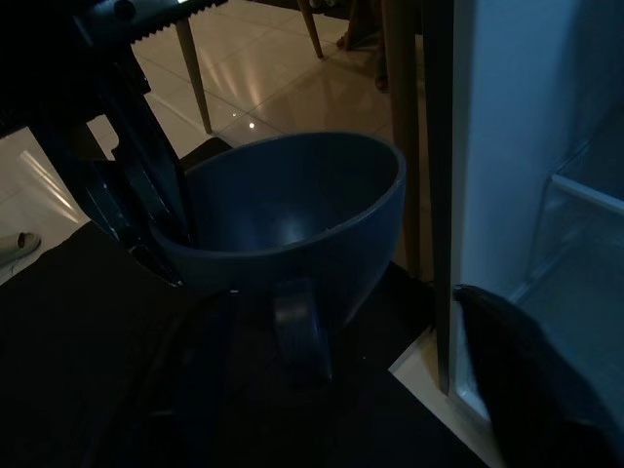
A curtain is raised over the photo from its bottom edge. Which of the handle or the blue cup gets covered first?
the handle

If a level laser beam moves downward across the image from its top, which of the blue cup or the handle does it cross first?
the blue cup

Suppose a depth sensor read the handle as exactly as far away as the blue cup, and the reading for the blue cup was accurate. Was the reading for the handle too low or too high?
too high

